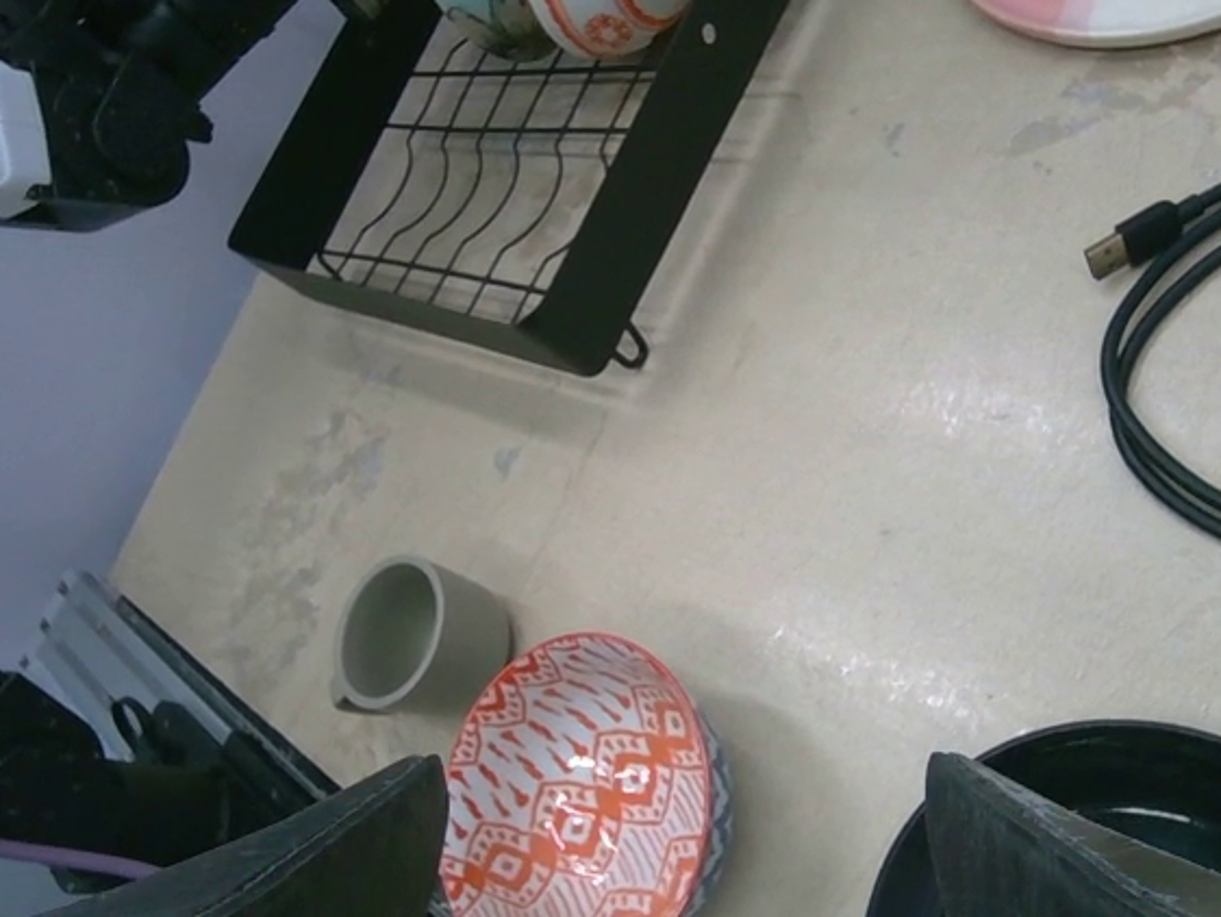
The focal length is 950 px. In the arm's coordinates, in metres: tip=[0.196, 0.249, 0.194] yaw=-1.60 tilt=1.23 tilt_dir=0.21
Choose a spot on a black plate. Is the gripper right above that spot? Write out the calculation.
Black plate: at (1159, 781)
Spot straight below the gripper: (1015, 856)
Offset right in the picture ≈ 0.046 m
Offset up in the picture ≈ 0.016 m
Picture right, in the arm's axes = (cos(yaw), sin(yaw)) = (cos(-1.60), sin(-1.60)) = (-0.029, -1.000)
Picture up, in the arm's axes = (-sin(yaw), cos(yaw)) = (1.000, -0.029)
Move = offset right × picture right + offset up × picture up = 0.046 × (-0.029, -1.000) + 0.016 × (1.000, -0.029) = (0.015, -0.046) m
Target = tip + move = (0.196, 0.249) + (0.015, -0.046) = (0.211, 0.203) m
Length of the move = √(0.015² + (-0.046)²) = 0.048 m
Lined up (within 0.02 m)? 0.048 ≥ 0.02, so no
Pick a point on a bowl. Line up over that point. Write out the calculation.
Bowl: at (589, 783)
Spot straight below the gripper: (1015, 856)
Offset right in the picture ≈ -0.156 m
Offset up in the picture ≈ 0.035 m
Picture right, in the arm's axes = (cos(yaw), sin(yaw)) = (cos(-1.60), sin(-1.60)) = (-0.029, -1.000)
Picture up, in the arm's axes = (-sin(yaw), cos(yaw)) = (1.000, -0.029)
Move = offset right × picture right + offset up × picture up = -0.156 × (-0.029, -1.000) + 0.035 × (1.000, -0.029) = (0.040, 0.155) m
Target = tip + move = (0.196, 0.249) + (0.040, 0.155) = (0.236, 0.404) m
Length of the move = √(0.040² + 0.155²) = 0.160 m
Lined up to begin with (within 0.02 m)? 0.160 ≥ 0.02, so no
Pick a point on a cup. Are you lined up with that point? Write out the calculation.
Cup: at (435, 639)
Spot straight below the gripper: (1015, 856)
Offset right in the picture ≈ -0.203 m
Offset up in the picture ≈ 0.091 m
Picture right, in the arm's axes = (cos(yaw), sin(yaw)) = (cos(-1.60), sin(-1.60)) = (-0.029, -1.000)
Picture up, in the arm's axes = (-sin(yaw), cos(yaw)) = (1.000, -0.029)
Move = offset right × picture right + offset up × picture up = -0.203 × (-0.029, -1.000) + 0.091 × (1.000, -0.029) = (0.097, 0.200) m
Target = tip + move = (0.196, 0.249) + (0.097, 0.200) = (0.293, 0.449) m
Length of the move = √(0.097² + 0.200²) = 0.222 m
Lined up (within 0.02 m)? 0.222 ≥ 0.02, so no
